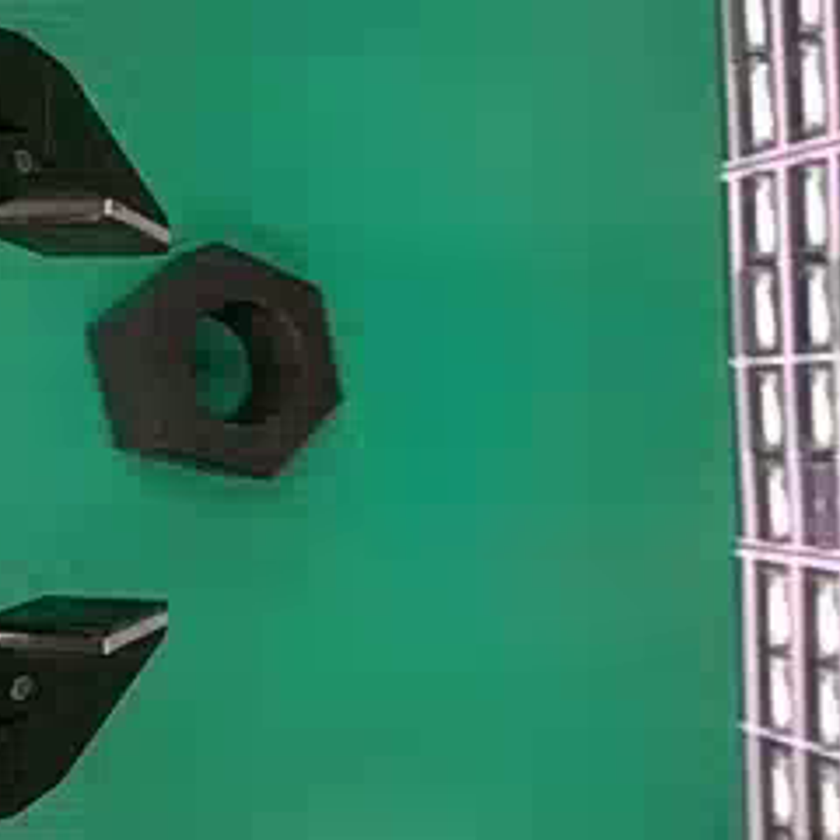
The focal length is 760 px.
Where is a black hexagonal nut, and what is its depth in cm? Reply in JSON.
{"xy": [215, 285], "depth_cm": 29.3}
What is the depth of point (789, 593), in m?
0.64
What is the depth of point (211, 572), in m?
0.35
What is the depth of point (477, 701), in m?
0.46
